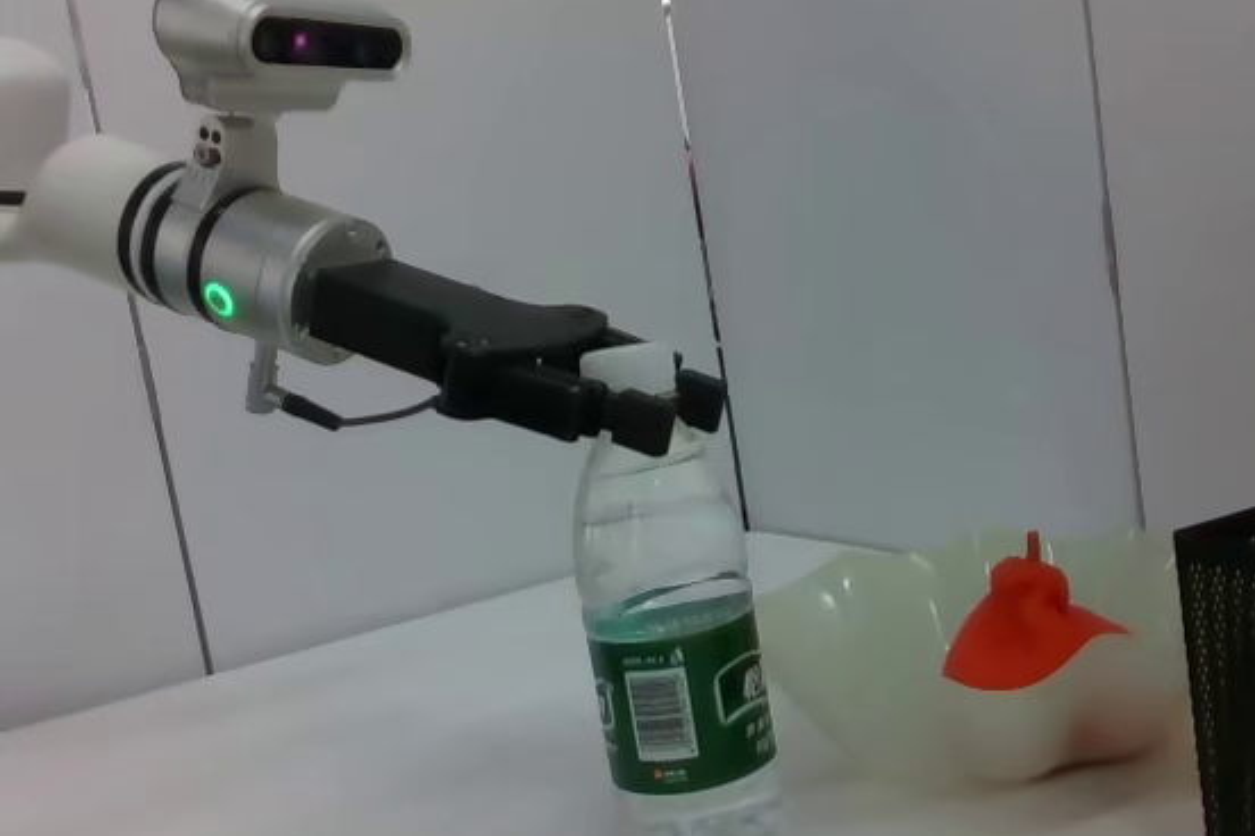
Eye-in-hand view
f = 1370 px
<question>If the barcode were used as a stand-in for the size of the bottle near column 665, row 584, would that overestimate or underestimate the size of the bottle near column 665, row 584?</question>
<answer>underestimate</answer>
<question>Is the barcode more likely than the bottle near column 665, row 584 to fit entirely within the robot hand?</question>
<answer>yes</answer>
